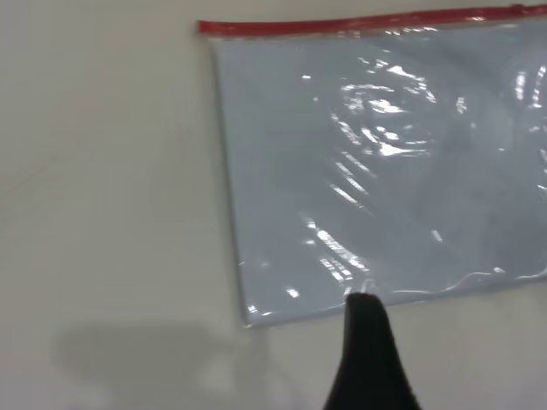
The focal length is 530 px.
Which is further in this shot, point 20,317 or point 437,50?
point 437,50

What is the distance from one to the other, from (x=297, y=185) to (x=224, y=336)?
0.122 m

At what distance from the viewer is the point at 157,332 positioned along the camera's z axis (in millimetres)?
356

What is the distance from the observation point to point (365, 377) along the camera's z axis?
0.090 metres

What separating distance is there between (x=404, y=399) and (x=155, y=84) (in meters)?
0.361

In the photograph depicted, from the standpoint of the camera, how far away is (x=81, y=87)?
392mm

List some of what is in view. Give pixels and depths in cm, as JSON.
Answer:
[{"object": "zipper", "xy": [360, 27], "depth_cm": 42.1}]

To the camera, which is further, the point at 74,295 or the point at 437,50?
the point at 437,50

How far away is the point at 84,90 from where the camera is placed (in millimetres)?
392

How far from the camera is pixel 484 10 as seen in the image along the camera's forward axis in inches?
17.17

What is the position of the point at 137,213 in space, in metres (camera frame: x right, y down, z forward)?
(-0.095, 0.006, 0.375)

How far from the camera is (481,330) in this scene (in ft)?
1.318

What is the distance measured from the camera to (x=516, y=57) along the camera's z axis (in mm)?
431

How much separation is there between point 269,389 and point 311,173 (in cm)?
15.8

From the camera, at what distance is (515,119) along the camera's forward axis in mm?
425

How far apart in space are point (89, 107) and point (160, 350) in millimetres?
180

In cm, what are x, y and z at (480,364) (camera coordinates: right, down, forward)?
(15.3, 11.8, 39.5)
